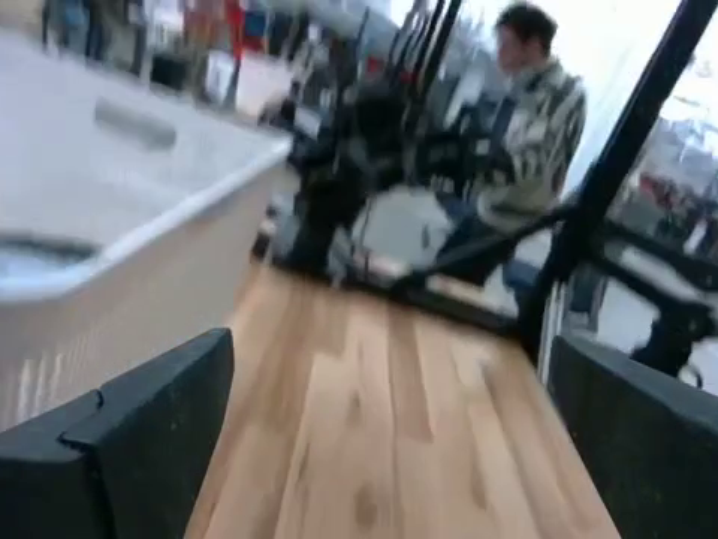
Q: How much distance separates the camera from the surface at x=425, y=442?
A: The surface at x=425, y=442 sits about 472 mm away.
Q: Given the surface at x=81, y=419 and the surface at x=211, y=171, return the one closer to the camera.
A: The surface at x=81, y=419 is nearer the lens.
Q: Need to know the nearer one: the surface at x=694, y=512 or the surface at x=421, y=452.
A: The surface at x=694, y=512 is in front.
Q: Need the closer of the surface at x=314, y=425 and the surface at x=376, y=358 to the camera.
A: Looks like the surface at x=314, y=425.
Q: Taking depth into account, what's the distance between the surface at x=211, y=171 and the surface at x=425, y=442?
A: I'd say 332 mm.
